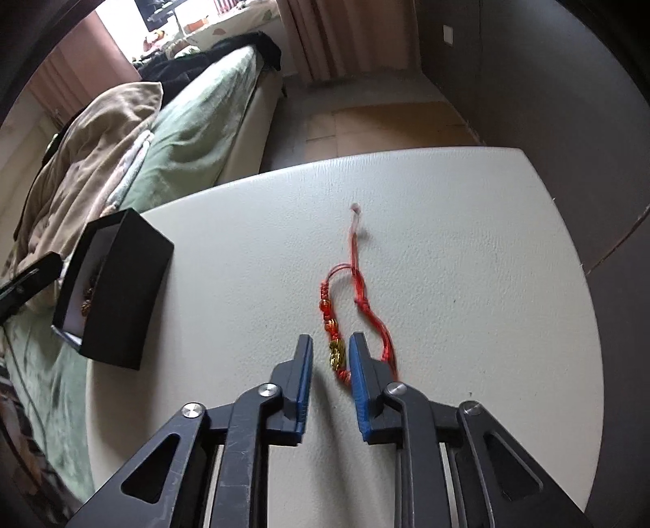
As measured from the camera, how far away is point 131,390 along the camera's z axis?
142mm

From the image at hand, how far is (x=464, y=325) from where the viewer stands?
0.379 ft

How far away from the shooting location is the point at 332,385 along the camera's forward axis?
0.12 m

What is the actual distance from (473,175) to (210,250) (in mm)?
205

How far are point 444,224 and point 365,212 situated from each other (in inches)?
2.04

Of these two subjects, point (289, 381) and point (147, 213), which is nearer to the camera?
point (289, 381)

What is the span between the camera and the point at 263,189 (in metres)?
0.19

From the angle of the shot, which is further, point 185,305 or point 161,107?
point 161,107

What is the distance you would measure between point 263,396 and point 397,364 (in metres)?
0.07

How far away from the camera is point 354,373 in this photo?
0.10 meters

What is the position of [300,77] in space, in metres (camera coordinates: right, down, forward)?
(-0.167, -1.227, 1.147)

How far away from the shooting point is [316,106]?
3.379 ft

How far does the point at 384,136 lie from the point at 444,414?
3.212 ft

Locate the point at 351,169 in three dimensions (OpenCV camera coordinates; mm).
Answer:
(17, -84, 177)

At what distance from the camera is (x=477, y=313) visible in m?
0.12

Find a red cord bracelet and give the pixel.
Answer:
(357, 284)

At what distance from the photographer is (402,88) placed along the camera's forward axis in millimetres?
974

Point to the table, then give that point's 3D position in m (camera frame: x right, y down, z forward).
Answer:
(446, 244), at (0.070, -0.021, 0.135)

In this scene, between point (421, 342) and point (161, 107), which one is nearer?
point (421, 342)
